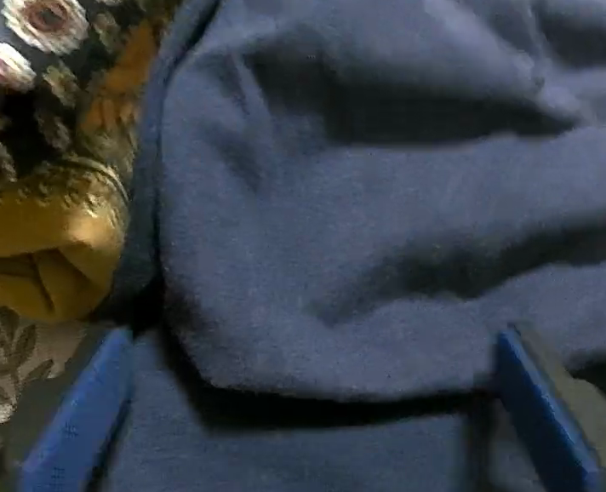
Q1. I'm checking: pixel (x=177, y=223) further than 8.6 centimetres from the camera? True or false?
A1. true

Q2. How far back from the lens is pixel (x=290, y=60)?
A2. 12.6 centimetres

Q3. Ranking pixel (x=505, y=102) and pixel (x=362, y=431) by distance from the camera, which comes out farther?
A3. pixel (x=505, y=102)

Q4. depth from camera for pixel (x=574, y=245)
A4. 14.1 centimetres

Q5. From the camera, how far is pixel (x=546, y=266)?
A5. 14.2 centimetres

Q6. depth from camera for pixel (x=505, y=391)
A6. 10.6 centimetres

